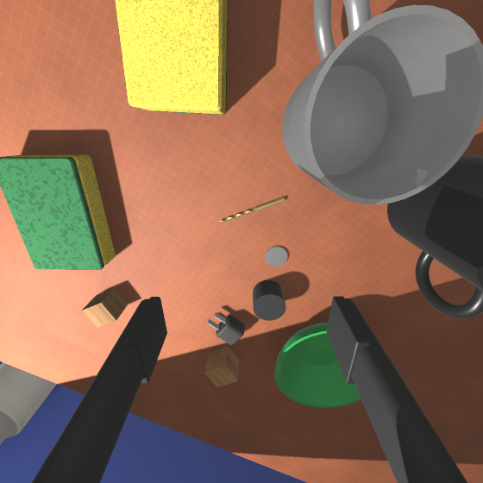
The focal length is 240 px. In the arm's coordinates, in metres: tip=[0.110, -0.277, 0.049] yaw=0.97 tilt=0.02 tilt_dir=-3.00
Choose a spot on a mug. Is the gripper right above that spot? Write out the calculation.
Mug: at (447, 231)
Going straight down, the gripper lands at: (247, 237)
Offset right in the picture ≈ 0.128 m
Offset up in the picture ≈ 0.034 m
Picture right, in the arm's axes = (cos(yaw), sin(yaw)) = (cos(0.97), sin(0.97)) = (0.565, 0.825)
Picture up, in the arm's axes = (-sin(yaw), cos(yaw)) = (-0.825, 0.565)
Move = offset right · picture right + offset up · picture up = 0.128 · (0.565, 0.825) + 0.034 · (-0.825, 0.565) = (0.044, 0.125) m
New position = tip + move = (0.110, -0.277) + (0.044, 0.125) = (0.154, -0.152) m
Distance to move = √(0.044² + 0.125²) = 0.133 m
Lined up (within 0.02 m)? 0.133 ≥ 0.02, so no
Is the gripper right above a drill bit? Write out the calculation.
Drill bit: at (255, 209)
Going straight down, the gripper lands at: (247, 237)
Offset right in the picture ≈ 0.008 m
Offset up in the picture ≈ 0.029 m
Picture right, in the arm's axes = (cos(yaw), sin(yaw)) = (cos(0.97), sin(0.97)) = (0.565, 0.825)
Picture up, in the arm's axes = (-sin(yaw), cos(yaw)) = (-0.825, 0.565)
Move = offset right · picture right + offset up · picture up = 0.008 · (0.565, 0.825) + 0.029 · (-0.825, 0.565) = (-0.019, 0.023) m
New position = tip + move = (0.110, -0.277) + (-0.019, 0.023) = (0.091, -0.254) m
Distance to move = √((-0.019)² + 0.023²) = 0.030 m
Lined up (within 0.02 m)? 0.030 ≥ 0.02, so no
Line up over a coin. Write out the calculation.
Coin: at (276, 256)
Going straight down, the gripper lands at: (247, 237)
Offset right in the picture ≈ 0.029 m
Offset up in the picture ≈ -0.020 m
Picture right, in the arm's axes = (cos(yaw), sin(yaw)) = (cos(0.97), sin(0.97)) = (0.565, 0.825)
Picture up, in the arm's axes = (-sin(yaw), cos(yaw)) = (-0.825, 0.565)
Move = offset right · picture right + offset up · picture up = 0.029 · (0.565, 0.825) + (-0.020) · (-0.825, 0.565) = (0.033, 0.013) m
New position = tip + move = (0.110, -0.277) + (0.033, 0.013) = (0.143, -0.264) m
Distance to move = √(0.033² + 0.013²) = 0.035 m
Lined up already (within 0.02 m)? 0.035 ≥ 0.02, so no
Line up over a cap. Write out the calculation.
Cap: at (268, 300)
Going straight down, the gripper lands at: (247, 237)
Offset right in the picture ≈ 0.021 m
Offset up in the picture ≈ -0.057 m
Picture right, in the arm's axes = (cos(yaw), sin(yaw)) = (cos(0.97), sin(0.97)) = (0.565, 0.825)
Picture up, in the arm's axes = (-sin(yaw), cos(yaw)) = (-0.825, 0.565)
Move = offset right · picture right + offset up · picture up = 0.021 · (0.565, 0.825) + (-0.057) · (-0.825, 0.565) = (0.059, -0.015) m
New position = tip + move = (0.110, -0.277) + (0.059, -0.015) = (0.169, -0.292) m
Distance to move = √(0.059² + (-0.015)²) = 0.061 m
Lined up already (within 0.02 m)? 0.061 ≥ 0.02, so no
